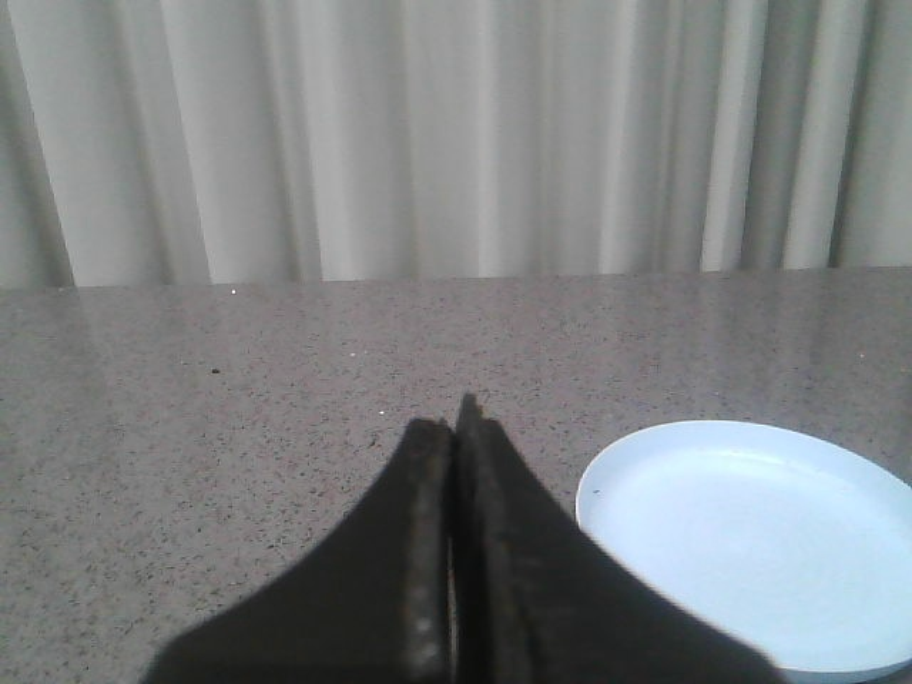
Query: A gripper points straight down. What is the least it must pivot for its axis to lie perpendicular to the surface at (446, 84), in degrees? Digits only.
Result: 90
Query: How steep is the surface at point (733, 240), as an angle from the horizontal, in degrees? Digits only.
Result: 89
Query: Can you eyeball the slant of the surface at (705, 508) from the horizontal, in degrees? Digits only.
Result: 2
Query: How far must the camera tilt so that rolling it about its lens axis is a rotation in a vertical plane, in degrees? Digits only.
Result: 25
